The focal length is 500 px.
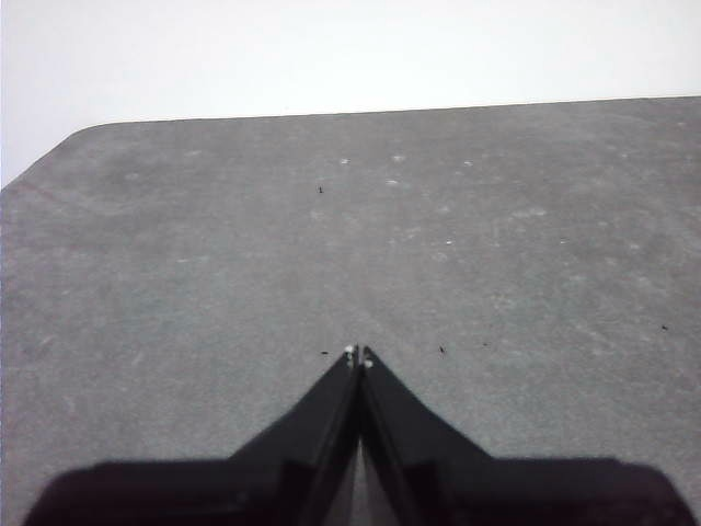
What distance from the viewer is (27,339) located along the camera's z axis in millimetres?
325

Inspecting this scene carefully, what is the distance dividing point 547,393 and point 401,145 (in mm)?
416

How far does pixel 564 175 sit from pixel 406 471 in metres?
0.52

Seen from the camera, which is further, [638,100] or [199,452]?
[638,100]

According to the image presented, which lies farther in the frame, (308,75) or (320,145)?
(308,75)

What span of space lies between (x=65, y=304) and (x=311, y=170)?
0.29 m

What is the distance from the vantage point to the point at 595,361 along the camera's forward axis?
30.0cm

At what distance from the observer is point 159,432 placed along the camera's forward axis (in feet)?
0.86

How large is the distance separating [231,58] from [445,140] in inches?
12.58

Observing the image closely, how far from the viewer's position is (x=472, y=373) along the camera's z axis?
29.4cm

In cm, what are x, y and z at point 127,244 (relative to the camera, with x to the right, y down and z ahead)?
(-19.7, -1.6, 42.6)

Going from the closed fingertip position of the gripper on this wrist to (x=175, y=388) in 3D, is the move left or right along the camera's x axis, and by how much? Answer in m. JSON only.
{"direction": "left", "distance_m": 0.105}

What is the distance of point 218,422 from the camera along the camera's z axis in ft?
0.87

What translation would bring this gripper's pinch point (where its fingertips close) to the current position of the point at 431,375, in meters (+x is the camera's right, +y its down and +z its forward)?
(0.043, 0.039, 0.160)

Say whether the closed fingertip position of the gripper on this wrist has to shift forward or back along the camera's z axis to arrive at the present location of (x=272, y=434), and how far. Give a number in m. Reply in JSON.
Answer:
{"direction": "back", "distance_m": 0.046}

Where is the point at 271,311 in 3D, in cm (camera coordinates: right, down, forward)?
(-6.1, 3.3, 34.6)

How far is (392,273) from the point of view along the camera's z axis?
384mm

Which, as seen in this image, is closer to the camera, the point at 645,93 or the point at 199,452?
the point at 199,452

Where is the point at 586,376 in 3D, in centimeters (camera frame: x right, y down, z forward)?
(13.2, 6.5, 28.9)

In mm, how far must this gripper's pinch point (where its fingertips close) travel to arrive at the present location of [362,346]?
182

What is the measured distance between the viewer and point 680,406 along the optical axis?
270mm

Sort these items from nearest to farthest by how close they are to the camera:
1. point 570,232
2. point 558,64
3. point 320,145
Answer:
1. point 570,232
2. point 320,145
3. point 558,64

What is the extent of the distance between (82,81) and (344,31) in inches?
14.52

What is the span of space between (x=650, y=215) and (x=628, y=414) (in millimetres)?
256

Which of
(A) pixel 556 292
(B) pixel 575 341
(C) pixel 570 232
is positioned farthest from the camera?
(C) pixel 570 232

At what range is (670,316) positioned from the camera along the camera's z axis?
1.098ft

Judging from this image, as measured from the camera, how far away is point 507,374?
0.29m
